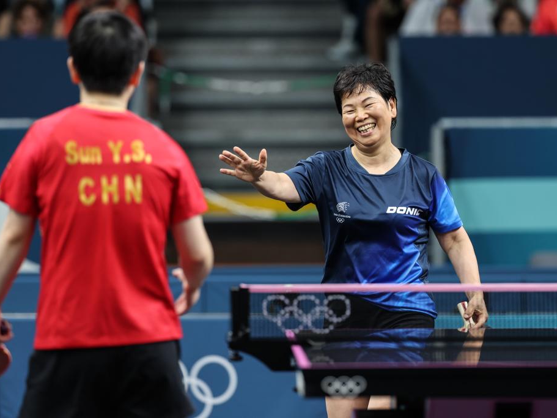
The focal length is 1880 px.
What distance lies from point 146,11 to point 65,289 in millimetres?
14718

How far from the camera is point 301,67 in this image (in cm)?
1877

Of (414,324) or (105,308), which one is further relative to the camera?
(414,324)

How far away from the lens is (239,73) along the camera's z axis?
61.5 feet

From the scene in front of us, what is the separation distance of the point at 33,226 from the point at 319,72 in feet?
45.4

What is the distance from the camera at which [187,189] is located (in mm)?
5108

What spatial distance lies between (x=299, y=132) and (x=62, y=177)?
42.2 ft

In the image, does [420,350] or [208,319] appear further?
[208,319]

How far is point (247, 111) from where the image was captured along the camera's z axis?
60.2 feet

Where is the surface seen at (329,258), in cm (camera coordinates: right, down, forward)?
(19, 19, 719)

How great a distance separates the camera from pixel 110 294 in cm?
494

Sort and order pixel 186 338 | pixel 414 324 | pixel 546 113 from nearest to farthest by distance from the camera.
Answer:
pixel 414 324 → pixel 186 338 → pixel 546 113

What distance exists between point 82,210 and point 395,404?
171 centimetres

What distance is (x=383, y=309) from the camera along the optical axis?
7.08m

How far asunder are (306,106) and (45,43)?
4784mm

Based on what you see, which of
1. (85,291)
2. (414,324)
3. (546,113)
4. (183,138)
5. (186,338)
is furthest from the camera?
(183,138)

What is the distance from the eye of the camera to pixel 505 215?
42.2 feet

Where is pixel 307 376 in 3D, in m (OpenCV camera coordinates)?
(0.08, 0.44, 4.99)

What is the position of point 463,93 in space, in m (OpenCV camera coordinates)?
(1.43, -0.89, 14.48)

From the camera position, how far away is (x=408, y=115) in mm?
14504

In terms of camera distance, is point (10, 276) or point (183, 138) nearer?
point (10, 276)

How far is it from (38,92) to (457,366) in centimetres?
936

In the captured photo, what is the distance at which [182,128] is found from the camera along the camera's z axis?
709 inches
